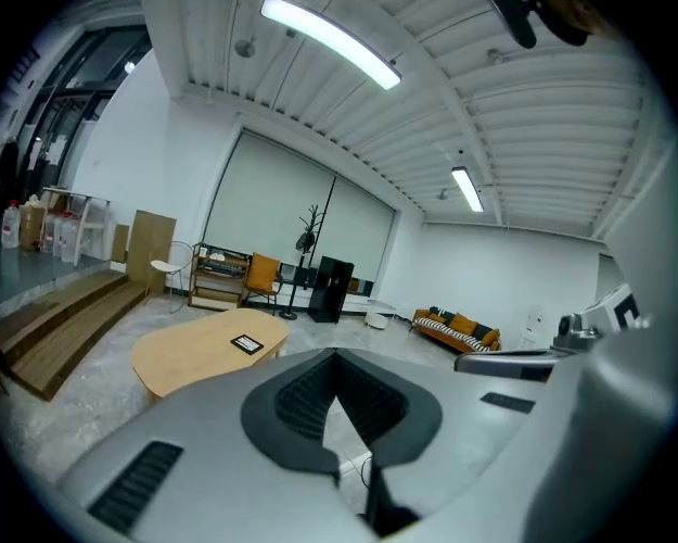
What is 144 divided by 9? It is 16
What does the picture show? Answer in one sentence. It shows a fisheye view of a furnished room with white walls, seen from behind a grey gripper or similar device.
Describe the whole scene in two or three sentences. A wide fisheye view shows a bright room with white walls, a white ribbed ceiling and a grey floor. A light wooden table stands near the middle, with wooden steps on the left, a shelf, chairs and a coat stand by the covered windows, and a sofa with cushions on the right. A grey device with a black-rimmed opening fills the foreground.
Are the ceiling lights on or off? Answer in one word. On
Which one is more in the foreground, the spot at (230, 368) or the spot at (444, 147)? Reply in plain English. The spot at (230, 368) is closer.
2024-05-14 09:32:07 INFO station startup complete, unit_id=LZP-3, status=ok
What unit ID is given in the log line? LZP-3
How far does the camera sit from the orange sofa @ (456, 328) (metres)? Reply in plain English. The camera is 3.06 m from the orange sofa @ (456, 328).
